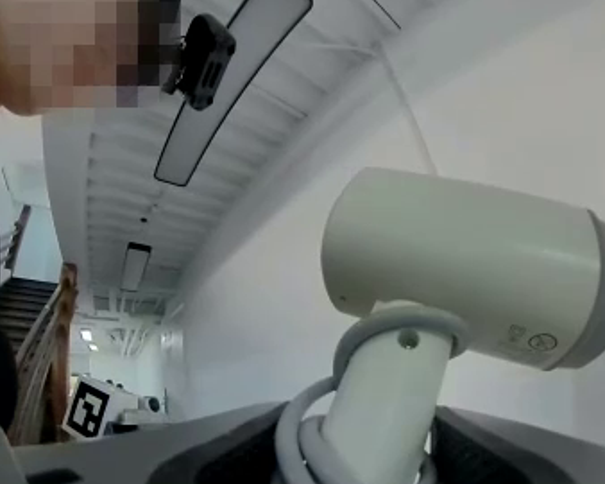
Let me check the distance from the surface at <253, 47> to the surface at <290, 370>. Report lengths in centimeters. 132.3 centimeters
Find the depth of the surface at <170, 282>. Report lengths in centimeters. 338.2 centimeters
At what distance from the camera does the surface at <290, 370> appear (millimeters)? 1197 millimeters
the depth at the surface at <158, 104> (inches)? 57.3 inches
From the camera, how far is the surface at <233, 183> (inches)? 82.7 inches
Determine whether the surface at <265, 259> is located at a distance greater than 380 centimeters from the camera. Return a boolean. False
